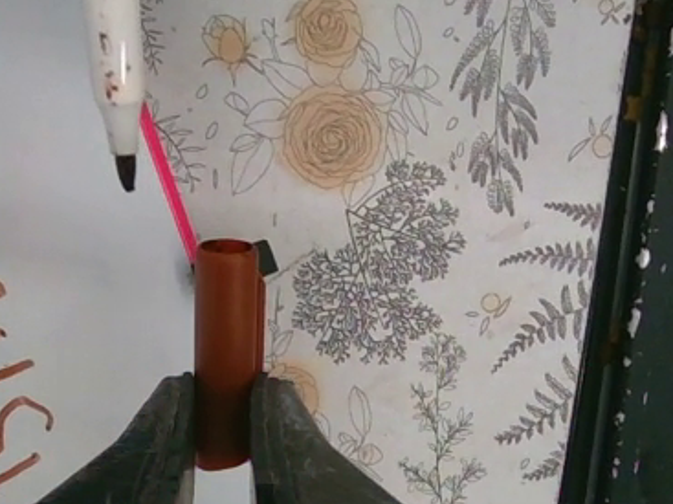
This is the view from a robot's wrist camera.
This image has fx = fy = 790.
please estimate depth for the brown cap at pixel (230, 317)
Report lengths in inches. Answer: 5.2
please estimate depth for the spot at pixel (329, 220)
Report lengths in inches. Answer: 12.5
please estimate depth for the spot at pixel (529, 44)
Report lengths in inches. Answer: 12.4
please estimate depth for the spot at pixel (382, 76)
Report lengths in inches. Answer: 12.3
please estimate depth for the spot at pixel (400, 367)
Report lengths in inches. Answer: 12.7
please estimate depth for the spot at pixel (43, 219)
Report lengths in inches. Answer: 9.7
